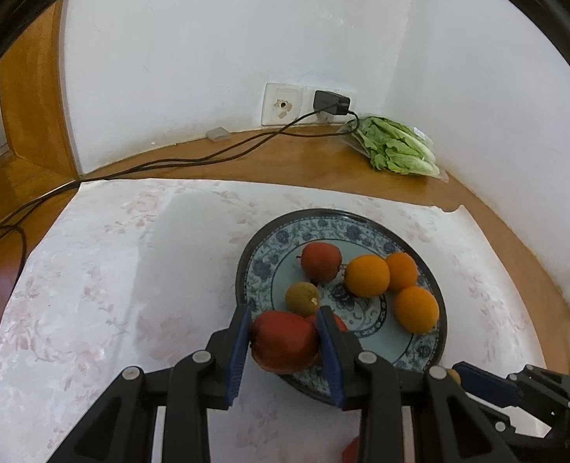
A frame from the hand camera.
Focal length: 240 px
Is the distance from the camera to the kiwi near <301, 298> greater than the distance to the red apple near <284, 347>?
Yes
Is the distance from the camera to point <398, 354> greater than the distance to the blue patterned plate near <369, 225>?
No
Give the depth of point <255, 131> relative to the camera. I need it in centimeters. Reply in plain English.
In camera coordinates, point <255, 131> has a depth of 42 centimeters.
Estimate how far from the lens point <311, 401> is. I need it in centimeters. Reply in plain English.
The range from the camera to point <311, 401> is 12 centimeters.
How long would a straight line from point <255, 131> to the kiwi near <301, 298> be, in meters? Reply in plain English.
A string stretched from point <255, 131> to the kiwi near <301, 298> would measure 0.36 meters.
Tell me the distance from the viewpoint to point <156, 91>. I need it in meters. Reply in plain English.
Along the camera's viewing axis, point <156, 91> is 0.27 meters out.
